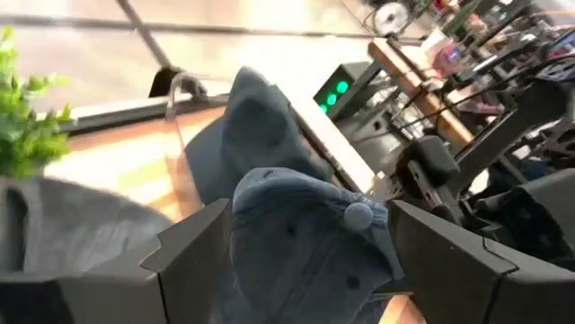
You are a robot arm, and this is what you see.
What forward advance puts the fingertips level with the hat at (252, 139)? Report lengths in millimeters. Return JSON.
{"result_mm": 258}
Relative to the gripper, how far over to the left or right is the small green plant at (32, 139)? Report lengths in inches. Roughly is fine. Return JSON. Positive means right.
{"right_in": -9}
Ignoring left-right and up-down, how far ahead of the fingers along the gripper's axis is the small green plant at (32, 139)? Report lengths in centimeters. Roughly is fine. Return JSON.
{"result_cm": 14}
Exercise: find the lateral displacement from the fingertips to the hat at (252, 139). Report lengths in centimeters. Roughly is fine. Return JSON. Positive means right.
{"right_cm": -6}
